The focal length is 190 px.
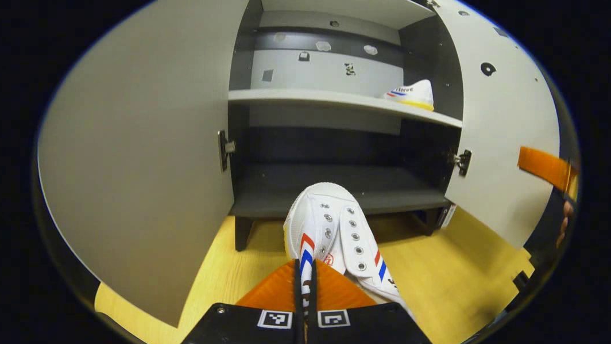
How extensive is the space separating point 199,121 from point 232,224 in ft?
1.102

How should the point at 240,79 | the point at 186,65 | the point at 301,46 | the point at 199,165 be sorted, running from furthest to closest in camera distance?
the point at 301,46 > the point at 240,79 > the point at 199,165 > the point at 186,65

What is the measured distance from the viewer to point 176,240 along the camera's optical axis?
0.385 feet

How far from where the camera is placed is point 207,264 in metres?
0.276

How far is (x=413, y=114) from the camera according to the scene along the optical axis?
0.856 feet

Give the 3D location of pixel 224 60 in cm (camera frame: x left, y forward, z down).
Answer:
(10.2, 17.7, -16.5)

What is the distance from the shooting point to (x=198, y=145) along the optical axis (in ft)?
0.527

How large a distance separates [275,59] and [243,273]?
1.967 ft

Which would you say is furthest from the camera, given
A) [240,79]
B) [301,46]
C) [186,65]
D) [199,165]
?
[301,46]

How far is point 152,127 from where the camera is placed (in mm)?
88

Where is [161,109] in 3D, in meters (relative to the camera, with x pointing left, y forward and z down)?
(0.102, 0.093, -0.053)

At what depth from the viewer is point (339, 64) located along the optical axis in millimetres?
452

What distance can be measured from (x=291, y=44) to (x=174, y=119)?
48.9cm

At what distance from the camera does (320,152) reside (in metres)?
0.514

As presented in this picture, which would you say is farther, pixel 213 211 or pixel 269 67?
pixel 269 67

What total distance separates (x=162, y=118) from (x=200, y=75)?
74 mm

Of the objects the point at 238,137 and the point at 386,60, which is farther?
the point at 386,60

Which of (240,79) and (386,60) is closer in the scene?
(240,79)

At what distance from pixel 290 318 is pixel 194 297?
0.930ft

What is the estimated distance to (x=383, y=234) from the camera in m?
0.380

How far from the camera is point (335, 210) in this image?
0.579 ft

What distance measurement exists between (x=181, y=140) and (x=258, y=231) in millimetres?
321

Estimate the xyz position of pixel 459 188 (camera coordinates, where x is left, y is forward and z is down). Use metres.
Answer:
(-0.315, 0.275, 0.034)
